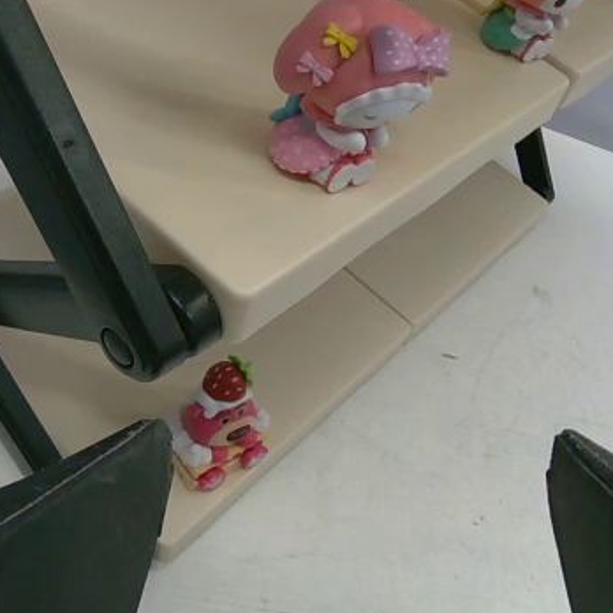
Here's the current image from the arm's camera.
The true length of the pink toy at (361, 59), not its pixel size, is 6cm.
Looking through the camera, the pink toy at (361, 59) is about 19cm away.
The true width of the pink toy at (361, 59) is 4cm.
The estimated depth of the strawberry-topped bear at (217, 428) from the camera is 34cm.
